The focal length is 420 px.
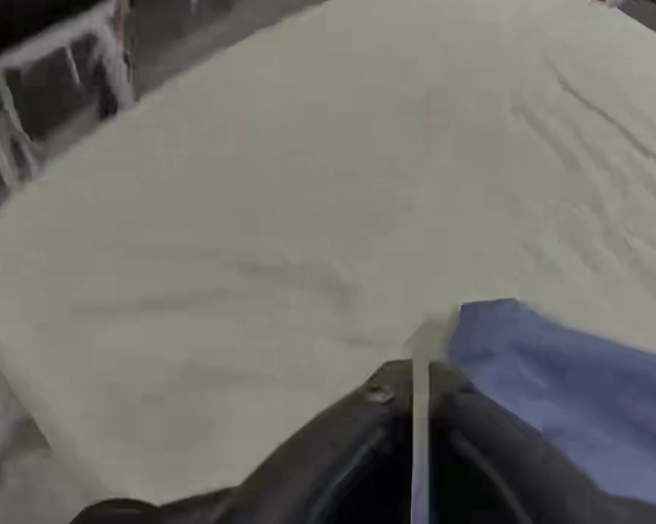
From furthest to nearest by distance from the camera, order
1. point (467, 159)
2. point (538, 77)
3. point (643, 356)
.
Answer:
point (538, 77), point (467, 159), point (643, 356)

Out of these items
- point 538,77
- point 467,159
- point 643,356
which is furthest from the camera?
point 538,77

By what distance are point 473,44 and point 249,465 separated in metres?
0.539

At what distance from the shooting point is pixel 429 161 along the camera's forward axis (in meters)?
0.354

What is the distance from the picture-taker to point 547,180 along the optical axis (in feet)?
1.154

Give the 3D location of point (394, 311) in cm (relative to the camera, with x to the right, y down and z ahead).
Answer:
(4.3, 3.4, 27.9)

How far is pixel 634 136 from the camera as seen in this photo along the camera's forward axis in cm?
40.7

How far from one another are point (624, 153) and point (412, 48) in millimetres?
291

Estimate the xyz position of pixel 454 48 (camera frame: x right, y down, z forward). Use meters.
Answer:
(0.156, -0.274, 0.473)

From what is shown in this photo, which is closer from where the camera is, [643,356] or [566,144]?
[643,356]

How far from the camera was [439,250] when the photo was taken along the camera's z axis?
30.4 centimetres

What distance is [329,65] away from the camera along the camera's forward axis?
426mm

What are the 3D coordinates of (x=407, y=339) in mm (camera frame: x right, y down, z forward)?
(50, 51, 269)

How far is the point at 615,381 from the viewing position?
0.238 m

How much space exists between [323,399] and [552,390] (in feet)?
0.484

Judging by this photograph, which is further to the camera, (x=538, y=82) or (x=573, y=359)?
(x=538, y=82)

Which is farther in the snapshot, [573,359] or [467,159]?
[467,159]

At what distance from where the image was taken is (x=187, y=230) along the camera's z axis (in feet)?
1.003

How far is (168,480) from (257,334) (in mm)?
109

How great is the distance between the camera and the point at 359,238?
0.308m

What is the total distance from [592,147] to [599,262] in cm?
16.5

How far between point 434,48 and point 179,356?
0.448 meters

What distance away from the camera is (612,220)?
328 mm
